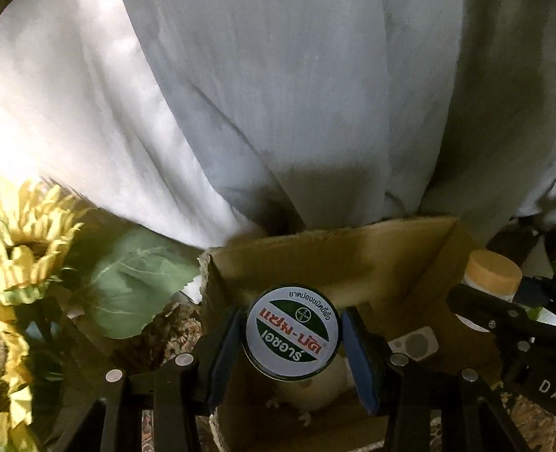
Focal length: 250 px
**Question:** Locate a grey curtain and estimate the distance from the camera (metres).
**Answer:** (294,96), 0.105 meters

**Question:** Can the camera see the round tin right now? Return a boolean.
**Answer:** True

